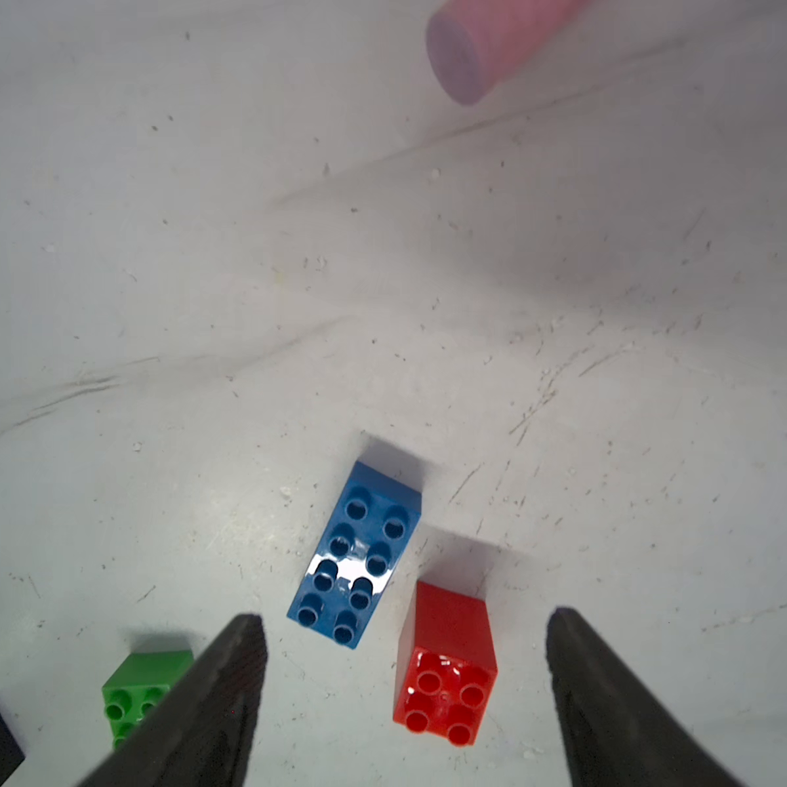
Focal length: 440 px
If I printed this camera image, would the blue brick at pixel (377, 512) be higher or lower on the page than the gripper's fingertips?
In the camera image, the blue brick at pixel (377, 512) appears higher than the gripper's fingertips.
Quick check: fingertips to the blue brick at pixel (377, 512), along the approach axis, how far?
Something like 7.3 cm.
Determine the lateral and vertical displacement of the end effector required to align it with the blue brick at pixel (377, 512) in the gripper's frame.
It's 1.1 cm left and 3.2 cm down in the gripper's frame.
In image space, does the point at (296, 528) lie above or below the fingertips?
The point at (296, 528) appears above the fingertips in the picture.
